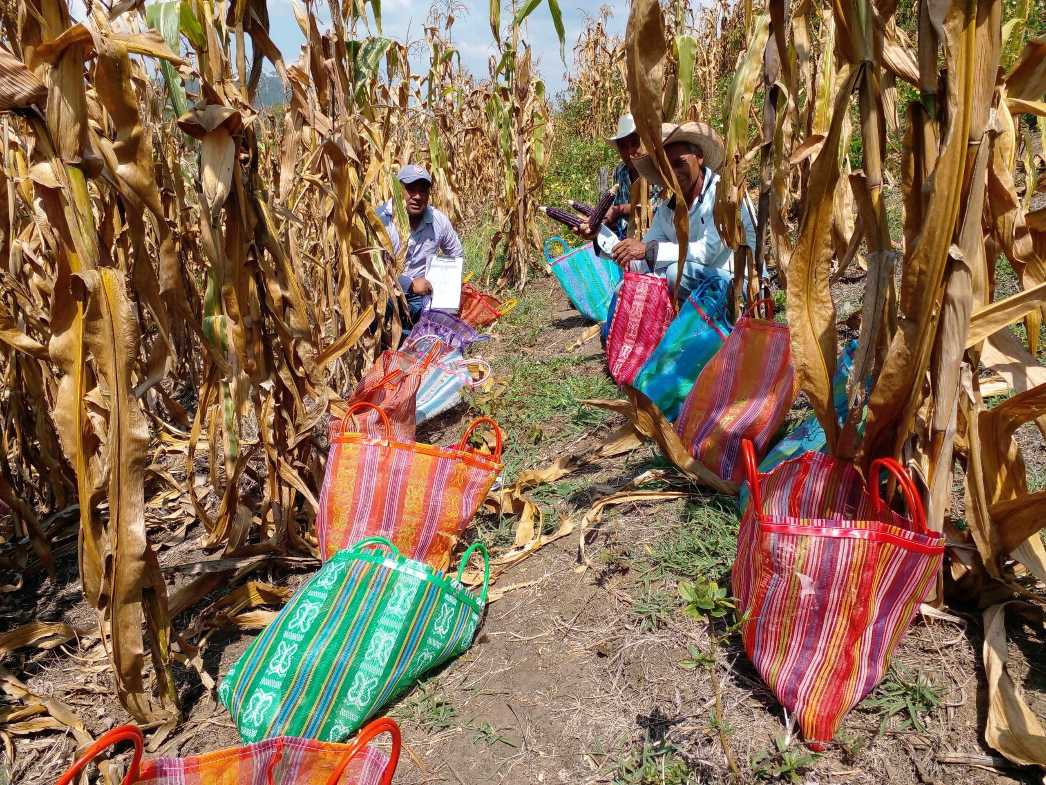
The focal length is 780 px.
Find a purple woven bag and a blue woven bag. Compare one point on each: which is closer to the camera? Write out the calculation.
Purple woven bag: at (445, 328), depth ≈ 315.1 cm
Blue woven bag: at (685, 348), depth ≈ 228.5 cm
Depths: 228.5 < 315.1
Answer: blue woven bag
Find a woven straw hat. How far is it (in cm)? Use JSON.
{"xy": [690, 136], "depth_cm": 252.4}
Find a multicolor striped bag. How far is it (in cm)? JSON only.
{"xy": [828, 582], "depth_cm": 131.4}
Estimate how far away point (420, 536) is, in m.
1.90
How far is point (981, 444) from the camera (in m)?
1.45
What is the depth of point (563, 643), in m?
1.71
